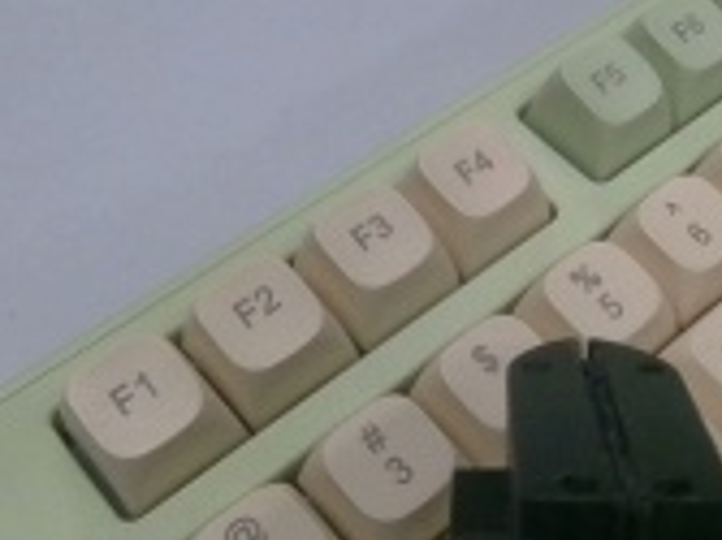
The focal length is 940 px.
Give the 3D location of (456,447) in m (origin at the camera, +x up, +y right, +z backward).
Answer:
(-0.022, 0.012, -0.117)

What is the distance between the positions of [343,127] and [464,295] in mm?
75

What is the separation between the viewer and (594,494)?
7.1 cm

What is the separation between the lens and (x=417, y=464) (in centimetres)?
11.3

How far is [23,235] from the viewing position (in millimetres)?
189

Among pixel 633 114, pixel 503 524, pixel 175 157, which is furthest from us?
pixel 175 157

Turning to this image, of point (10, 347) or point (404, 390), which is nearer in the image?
point (404, 390)

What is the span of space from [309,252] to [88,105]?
9.8 cm

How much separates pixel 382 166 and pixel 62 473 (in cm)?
6.4

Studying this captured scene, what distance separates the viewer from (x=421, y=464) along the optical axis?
113 millimetres

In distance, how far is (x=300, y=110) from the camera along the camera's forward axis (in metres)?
0.203

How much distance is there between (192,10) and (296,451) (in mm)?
136

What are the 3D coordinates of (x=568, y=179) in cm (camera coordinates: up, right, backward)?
(1.4, 3.3, -14.7)

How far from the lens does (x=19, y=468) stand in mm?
124

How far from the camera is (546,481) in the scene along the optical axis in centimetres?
7.3

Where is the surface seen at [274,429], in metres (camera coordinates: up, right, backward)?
(-0.021, -0.011, -0.124)

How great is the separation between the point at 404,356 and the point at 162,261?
0.227 feet

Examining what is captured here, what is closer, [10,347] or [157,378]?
[157,378]

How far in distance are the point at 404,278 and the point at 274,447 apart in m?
0.028

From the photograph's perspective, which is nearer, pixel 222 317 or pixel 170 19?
pixel 222 317

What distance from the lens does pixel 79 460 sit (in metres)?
0.126

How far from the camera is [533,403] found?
3.34 inches

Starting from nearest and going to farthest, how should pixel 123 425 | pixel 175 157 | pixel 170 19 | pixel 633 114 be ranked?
pixel 123 425, pixel 633 114, pixel 175 157, pixel 170 19
